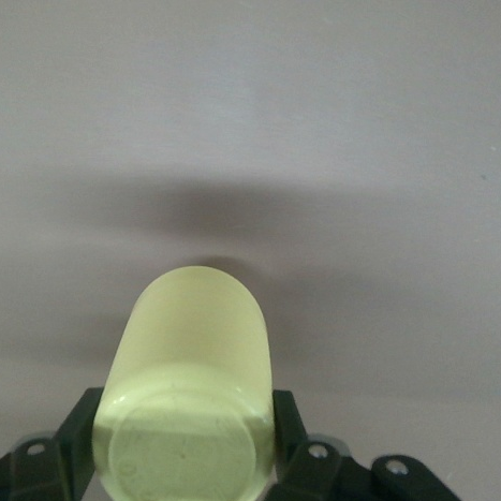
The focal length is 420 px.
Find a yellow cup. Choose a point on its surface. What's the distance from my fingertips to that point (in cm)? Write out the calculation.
Where the fingertips would meet: pixel (192, 410), depth: about 16.4 cm
Yellow cup: pixel (185, 426), depth: about 12.0 cm
Forward = object depth - fingertip depth = 12.0 - 16.4 = -4.4 cm
Right of the fingertips: about 0.1 cm
Down from the fingertips: about -1.1 cm
Straight-line distance = sqrt(forward^2 + right^2 + down^2) = sqrt((-4.4)^2 + 0.1^2 + (-1.1)^2) = 4.5 cm
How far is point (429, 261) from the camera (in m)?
0.25
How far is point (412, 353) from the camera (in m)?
0.26
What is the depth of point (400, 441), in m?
0.27
